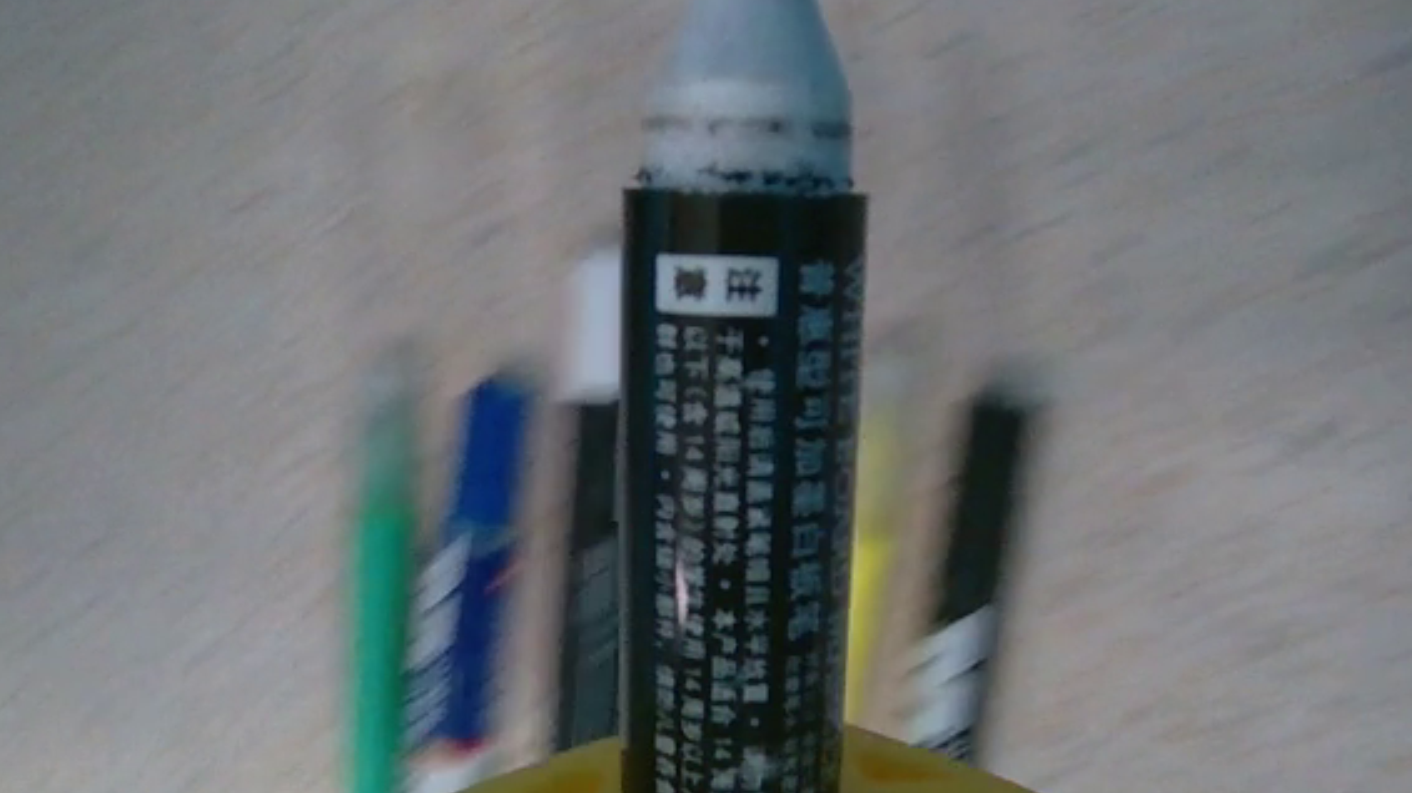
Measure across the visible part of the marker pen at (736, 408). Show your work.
Real span ≈ 1.5 cm
Edges: (621, 405), (856, 413)
Span in pixels = sqrt((856 - 621)^2 + (413 - 405)^2) = 235 px
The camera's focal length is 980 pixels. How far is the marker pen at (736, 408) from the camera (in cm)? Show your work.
Depth = focal length * real span / span in pixels = 980 * 1.5 / 235 = 6.3 cm
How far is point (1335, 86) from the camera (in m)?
0.17
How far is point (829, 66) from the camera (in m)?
0.06
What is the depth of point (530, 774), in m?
0.08
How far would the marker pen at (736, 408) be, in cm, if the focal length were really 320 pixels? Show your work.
Depth = focal length * real span / span in pixels = 320 * 1.5 / 235 = 2.0 cm
